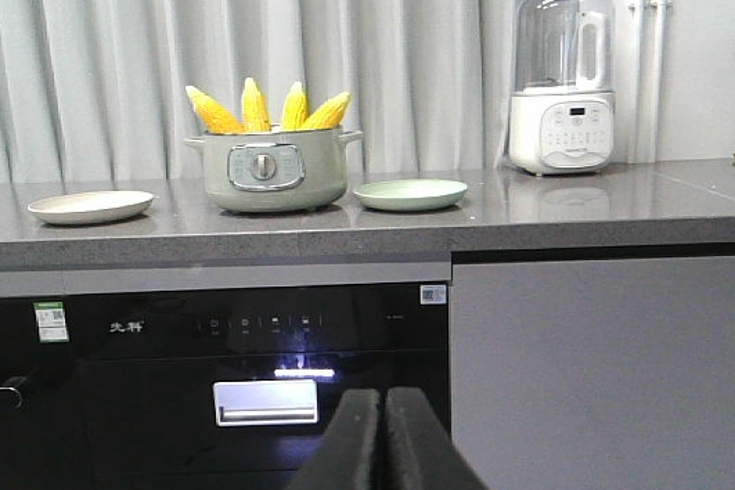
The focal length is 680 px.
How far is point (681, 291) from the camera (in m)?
1.04
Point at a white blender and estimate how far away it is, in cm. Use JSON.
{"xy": [561, 98], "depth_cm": 138.4}
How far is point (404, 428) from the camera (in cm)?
10.0
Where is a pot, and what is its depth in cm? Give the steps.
Pixel: (276, 170)
Edges: (273, 132), (277, 211)
Size in the image = sqrt((277 - 273)**2 + (211 - 132)**2) = 79 px
Physical size ~ 12.5 cm
Depth = focal length * physical size / size in the image = 680 * 12.5 / 79 = 107.6 cm
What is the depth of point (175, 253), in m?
1.02
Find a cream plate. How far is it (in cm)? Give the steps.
Pixel: (427, 198)
Edges: (356, 195), (463, 195)
Size in the image = 463 - 356 = 107 px
Physical size ~ 17.6 cm
Depth = focal length * physical size / size in the image = 680 * 17.6 / 107 = 111.9 cm
